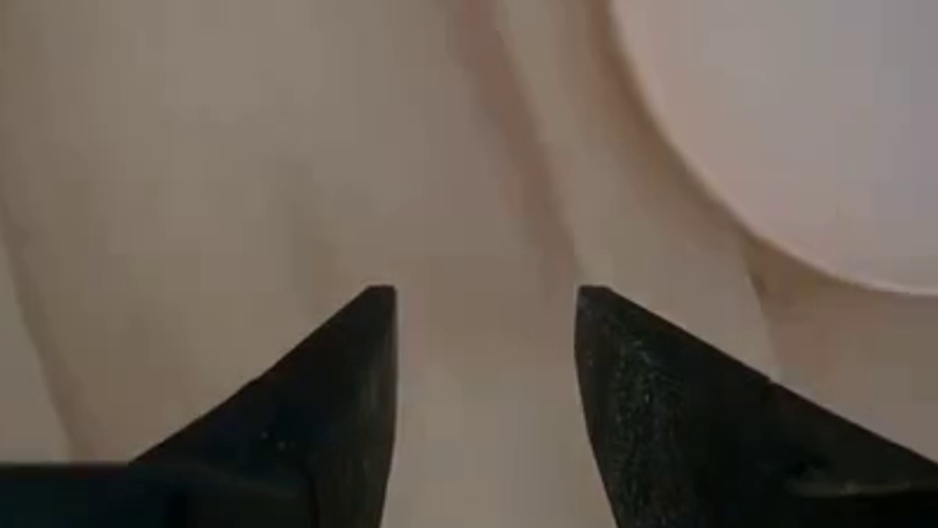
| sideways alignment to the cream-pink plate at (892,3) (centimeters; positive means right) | 12.3 |
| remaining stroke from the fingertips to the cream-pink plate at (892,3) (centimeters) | 12.6 |
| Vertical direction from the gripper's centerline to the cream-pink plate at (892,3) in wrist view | up |
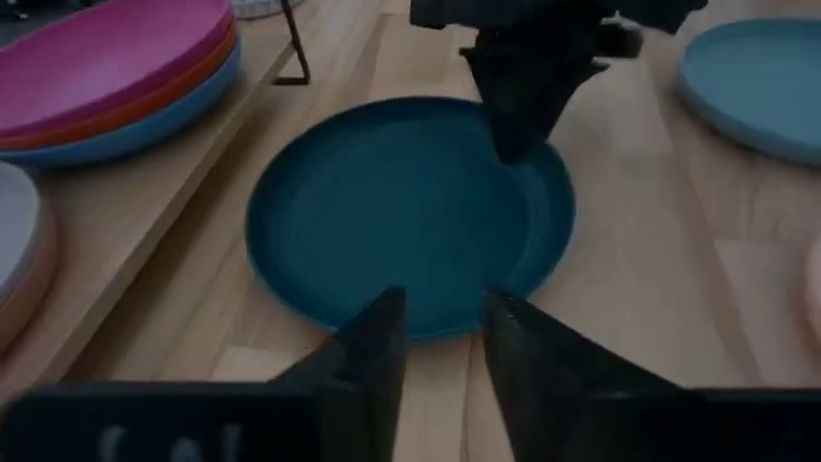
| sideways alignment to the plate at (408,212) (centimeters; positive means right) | -1.4 |
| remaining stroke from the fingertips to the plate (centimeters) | 17.0 |
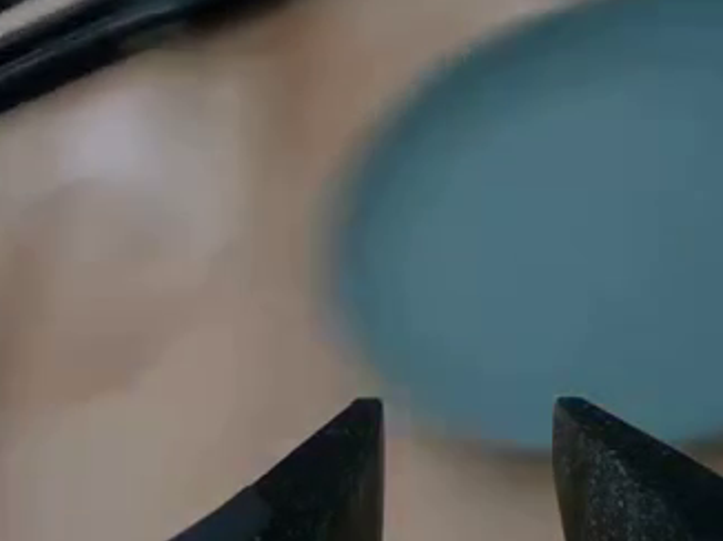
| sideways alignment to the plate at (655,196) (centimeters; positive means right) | 6.7 |
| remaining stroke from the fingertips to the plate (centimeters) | 13.7 |
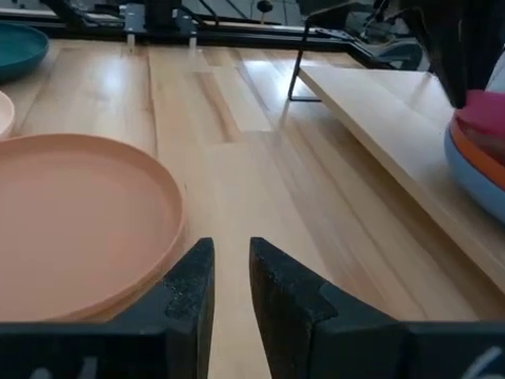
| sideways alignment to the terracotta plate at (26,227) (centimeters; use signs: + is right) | -13.6 |
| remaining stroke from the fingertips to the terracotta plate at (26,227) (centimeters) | 12.1 |
